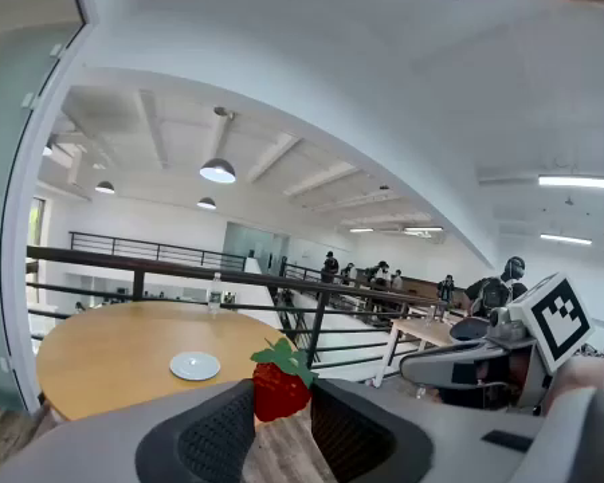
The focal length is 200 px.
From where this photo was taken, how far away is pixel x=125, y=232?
4.867 meters.
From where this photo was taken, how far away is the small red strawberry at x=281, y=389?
0.091 meters.
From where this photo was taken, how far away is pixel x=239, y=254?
6.945 meters.
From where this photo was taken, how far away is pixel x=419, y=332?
1.621 meters.
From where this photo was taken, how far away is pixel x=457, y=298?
5.273 meters.
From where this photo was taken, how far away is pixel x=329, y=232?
7.845 meters.
